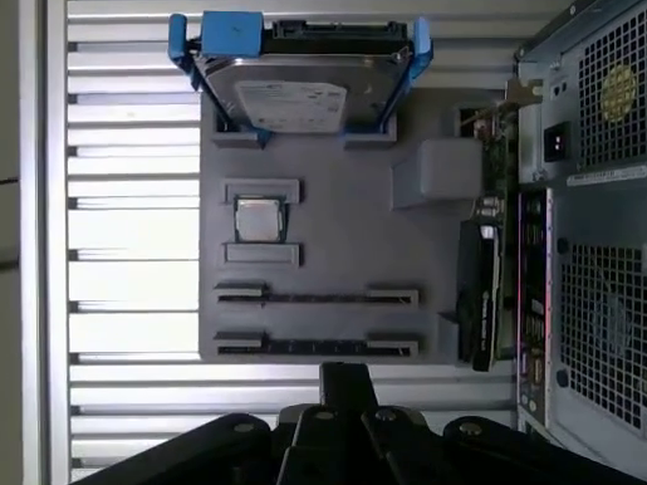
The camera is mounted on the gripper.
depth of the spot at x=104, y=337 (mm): 372
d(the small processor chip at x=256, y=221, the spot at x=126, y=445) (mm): 198
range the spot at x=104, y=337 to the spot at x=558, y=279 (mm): 321
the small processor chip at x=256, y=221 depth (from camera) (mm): 357
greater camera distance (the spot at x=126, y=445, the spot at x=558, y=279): spot at x=126, y=445
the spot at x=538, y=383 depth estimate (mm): 337
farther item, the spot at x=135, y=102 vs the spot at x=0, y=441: spot at x=0, y=441
